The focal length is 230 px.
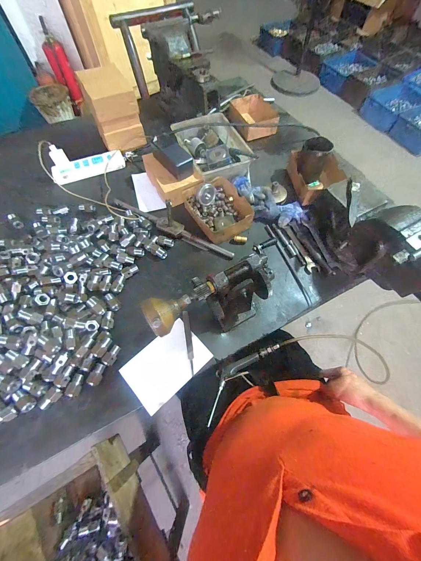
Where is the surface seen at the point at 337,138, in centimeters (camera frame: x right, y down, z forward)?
(116.3, -129.7, 212.4)

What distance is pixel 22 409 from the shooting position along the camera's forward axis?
422 mm

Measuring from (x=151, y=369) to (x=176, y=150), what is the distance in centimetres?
56.1

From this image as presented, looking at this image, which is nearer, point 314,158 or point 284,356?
point 284,356

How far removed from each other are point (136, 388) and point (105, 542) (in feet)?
1.08

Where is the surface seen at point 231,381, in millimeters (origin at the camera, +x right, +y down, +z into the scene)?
(54, 253, 583)

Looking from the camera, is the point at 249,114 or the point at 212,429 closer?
the point at 212,429

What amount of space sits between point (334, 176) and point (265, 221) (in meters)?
0.29

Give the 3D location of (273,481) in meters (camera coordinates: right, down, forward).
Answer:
(0.059, 0.187, 0.216)

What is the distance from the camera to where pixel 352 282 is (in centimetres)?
57.5

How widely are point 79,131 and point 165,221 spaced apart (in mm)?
1839

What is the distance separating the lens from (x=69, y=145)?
6.134 ft

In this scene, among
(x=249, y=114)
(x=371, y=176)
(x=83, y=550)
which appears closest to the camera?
(x=83, y=550)

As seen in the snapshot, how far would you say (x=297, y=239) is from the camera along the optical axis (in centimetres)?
61.7

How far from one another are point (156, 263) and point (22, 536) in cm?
61.4

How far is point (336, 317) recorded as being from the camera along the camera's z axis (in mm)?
1166

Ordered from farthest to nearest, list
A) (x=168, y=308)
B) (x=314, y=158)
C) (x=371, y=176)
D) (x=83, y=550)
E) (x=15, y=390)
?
(x=371, y=176), (x=314, y=158), (x=83, y=550), (x=15, y=390), (x=168, y=308)

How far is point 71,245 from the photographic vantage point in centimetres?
54.9

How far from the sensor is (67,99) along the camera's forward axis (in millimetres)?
1673

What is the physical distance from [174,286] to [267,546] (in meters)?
0.45

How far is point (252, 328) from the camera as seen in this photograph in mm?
512

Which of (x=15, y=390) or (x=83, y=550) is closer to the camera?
(x=15, y=390)

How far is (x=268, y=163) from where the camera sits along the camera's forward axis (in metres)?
0.77
